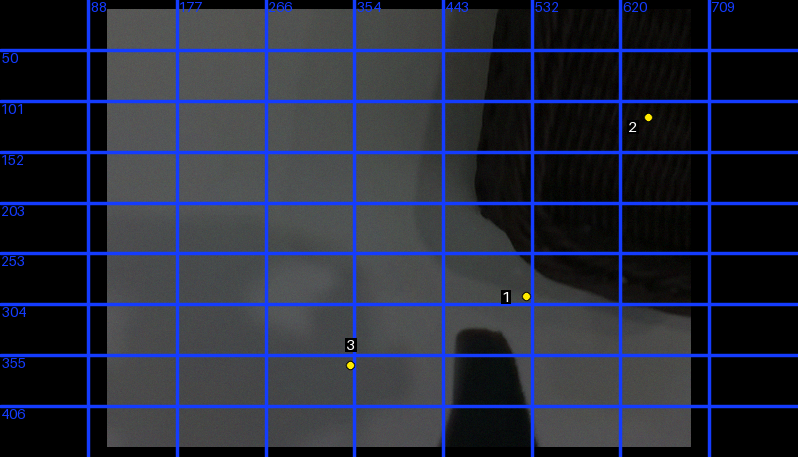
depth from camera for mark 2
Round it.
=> I'd estimate 41 cm.
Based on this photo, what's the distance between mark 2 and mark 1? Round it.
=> It's about 11 cm.
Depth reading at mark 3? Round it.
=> About 39 cm.
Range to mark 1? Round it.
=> Around 41 cm.
